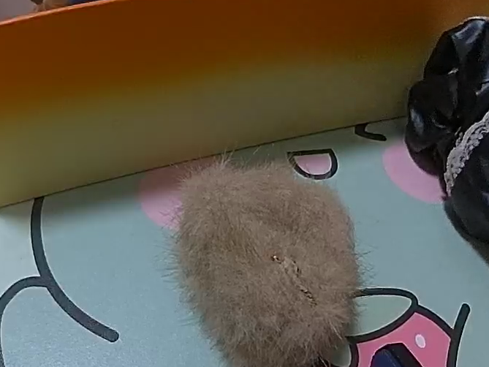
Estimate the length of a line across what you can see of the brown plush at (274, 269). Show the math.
Real size ≈ 4.1 cm
Opposite edges: (179, 272), (358, 268)
Apparent size = √((358 − 179)² + (272 − 268)²) = 179 px
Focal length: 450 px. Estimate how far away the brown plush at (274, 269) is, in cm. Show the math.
Depth = focal length × real size / apparent size = 450 × 4.1 / 179 = 10.3 cm
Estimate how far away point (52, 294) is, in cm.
12.6
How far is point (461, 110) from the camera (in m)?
0.13
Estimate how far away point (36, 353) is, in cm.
11.5
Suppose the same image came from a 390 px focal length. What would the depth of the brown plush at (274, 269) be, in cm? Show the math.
Depth = focal length × real size / apparent size = 390 × 4.1 / 179 = 8.9 cm
